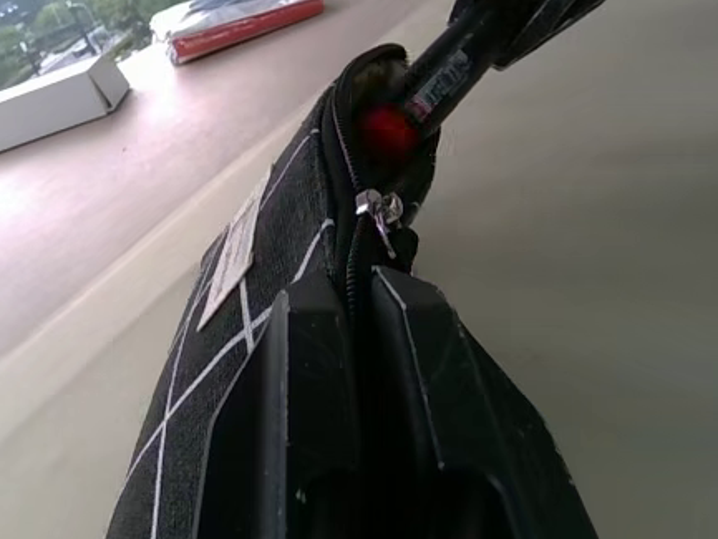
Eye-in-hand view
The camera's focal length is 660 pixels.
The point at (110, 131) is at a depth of 18.4 inches.
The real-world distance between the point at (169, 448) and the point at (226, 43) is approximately 18.3 inches.
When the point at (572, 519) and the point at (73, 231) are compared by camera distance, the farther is the point at (73, 231).
